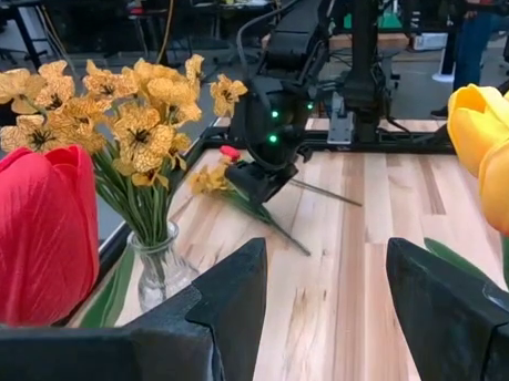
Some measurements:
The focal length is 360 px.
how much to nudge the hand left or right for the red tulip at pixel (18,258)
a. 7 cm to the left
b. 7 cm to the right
a.
